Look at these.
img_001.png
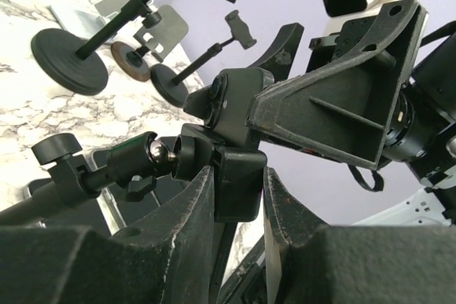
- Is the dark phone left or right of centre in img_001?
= left
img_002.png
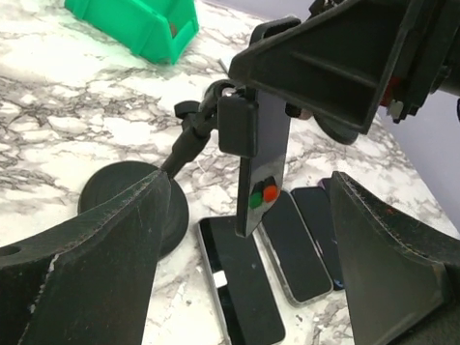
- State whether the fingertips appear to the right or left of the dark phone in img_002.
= left
